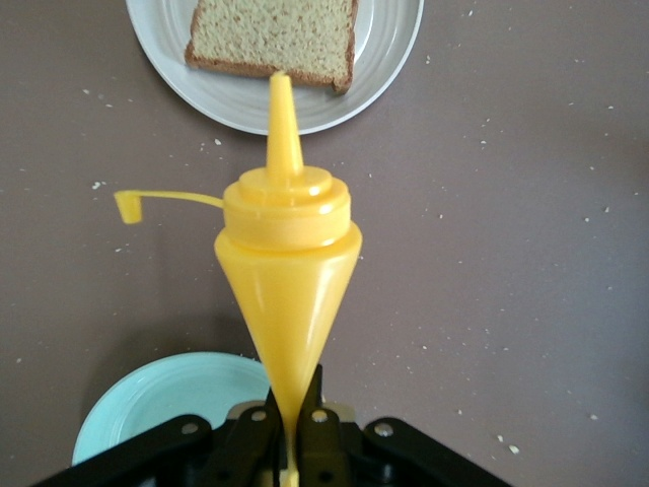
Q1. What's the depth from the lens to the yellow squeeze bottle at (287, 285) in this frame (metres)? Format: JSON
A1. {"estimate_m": 0.116}

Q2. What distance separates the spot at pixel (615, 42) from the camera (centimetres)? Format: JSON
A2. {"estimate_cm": 30.5}

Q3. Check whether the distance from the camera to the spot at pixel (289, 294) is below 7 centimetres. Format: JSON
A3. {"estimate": false}

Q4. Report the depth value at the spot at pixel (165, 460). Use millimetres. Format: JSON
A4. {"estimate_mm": 98}

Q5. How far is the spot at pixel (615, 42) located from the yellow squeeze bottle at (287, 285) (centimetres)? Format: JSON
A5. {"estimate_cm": 34.8}

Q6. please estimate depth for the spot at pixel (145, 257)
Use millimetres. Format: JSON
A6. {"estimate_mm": 300}

